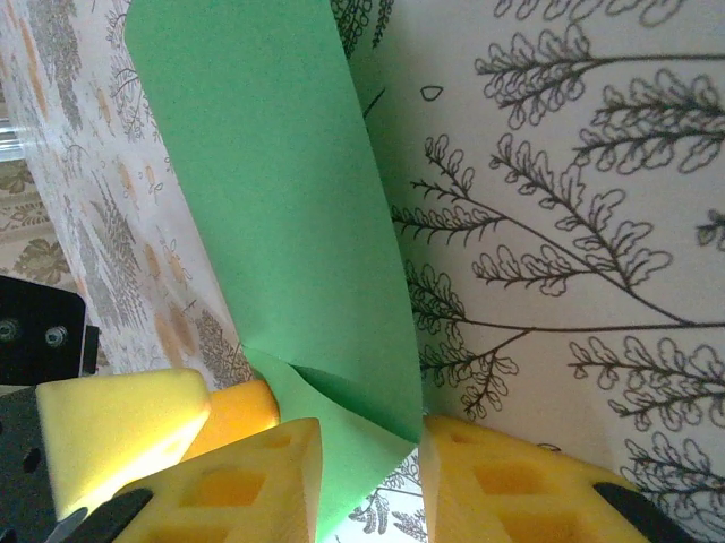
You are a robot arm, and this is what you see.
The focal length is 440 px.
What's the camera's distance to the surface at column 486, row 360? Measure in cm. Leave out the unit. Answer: 7.7
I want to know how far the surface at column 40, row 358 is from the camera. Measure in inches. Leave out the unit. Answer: 6.8
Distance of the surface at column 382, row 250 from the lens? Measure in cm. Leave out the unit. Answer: 8.2
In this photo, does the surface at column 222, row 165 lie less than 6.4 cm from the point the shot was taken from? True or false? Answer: False.
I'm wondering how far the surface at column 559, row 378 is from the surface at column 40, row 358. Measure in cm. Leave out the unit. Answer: 19.2
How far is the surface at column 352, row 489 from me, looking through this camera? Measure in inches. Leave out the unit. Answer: 4.5
